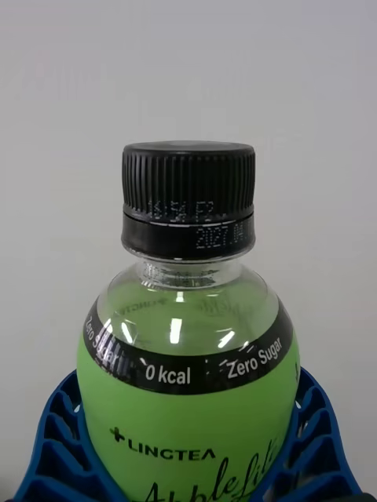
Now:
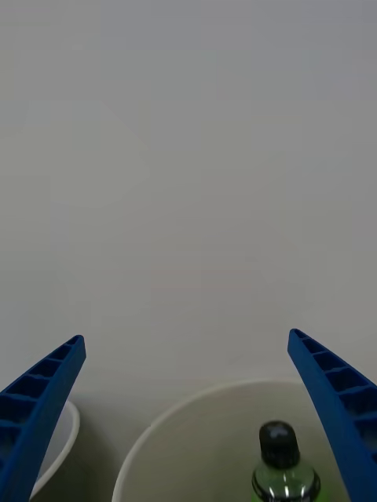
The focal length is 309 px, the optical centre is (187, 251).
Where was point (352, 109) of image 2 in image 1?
out of view
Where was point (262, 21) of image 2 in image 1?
out of view
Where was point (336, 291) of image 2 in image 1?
out of view
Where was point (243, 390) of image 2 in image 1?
out of view
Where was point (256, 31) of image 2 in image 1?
out of view
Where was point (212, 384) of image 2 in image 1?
out of view
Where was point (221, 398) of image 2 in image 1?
out of view
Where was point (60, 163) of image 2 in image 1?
out of view
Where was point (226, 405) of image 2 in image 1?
out of view
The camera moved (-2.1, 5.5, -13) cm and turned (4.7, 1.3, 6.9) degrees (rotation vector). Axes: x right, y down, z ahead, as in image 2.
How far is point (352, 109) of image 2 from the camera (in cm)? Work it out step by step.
Same point in image 1: out of view, so can't triangulate
Depth ≈ 26.3 cm
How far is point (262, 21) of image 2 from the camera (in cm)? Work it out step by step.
Same point in image 1: out of view, so can't triangulate
Depth ≈ 26.7 cm
